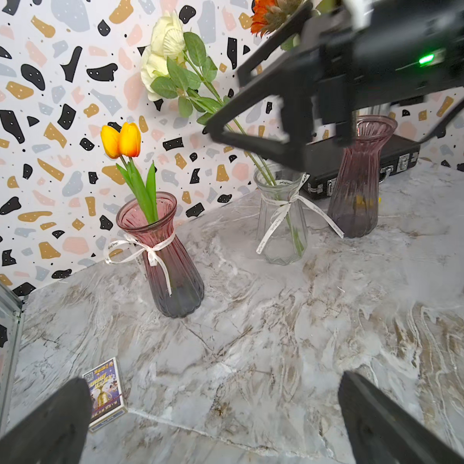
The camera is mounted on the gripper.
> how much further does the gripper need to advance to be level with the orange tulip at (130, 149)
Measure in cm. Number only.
30.8
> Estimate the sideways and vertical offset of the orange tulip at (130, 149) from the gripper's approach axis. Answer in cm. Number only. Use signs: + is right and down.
[-11.5, -3.3]
